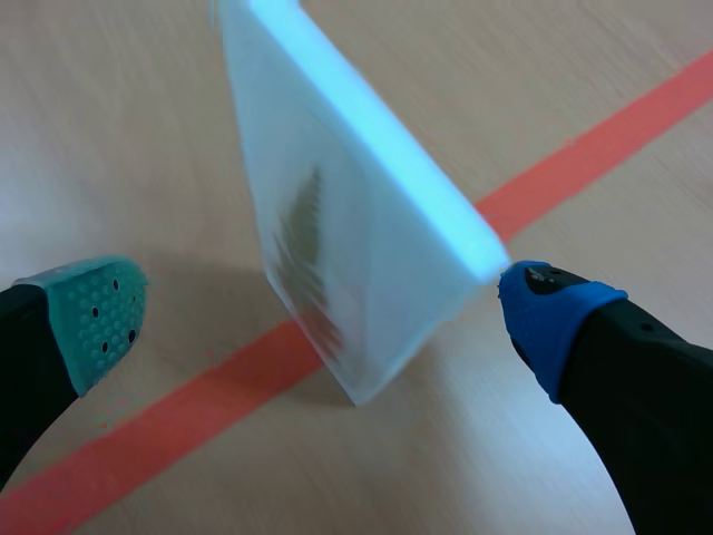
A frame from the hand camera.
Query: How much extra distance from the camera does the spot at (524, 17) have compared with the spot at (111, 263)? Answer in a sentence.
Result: In this image, the spot at (524, 17) is behind the spot at (111, 263) by roughly 12.3 cm.
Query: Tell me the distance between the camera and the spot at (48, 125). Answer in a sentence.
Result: From the viewpoint of this photo, the spot at (48, 125) is 18.8 cm away.
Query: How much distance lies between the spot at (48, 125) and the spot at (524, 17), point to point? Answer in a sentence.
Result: The segment joining the spot at (48, 125) and the spot at (524, 17) has a length of 23.8 cm.
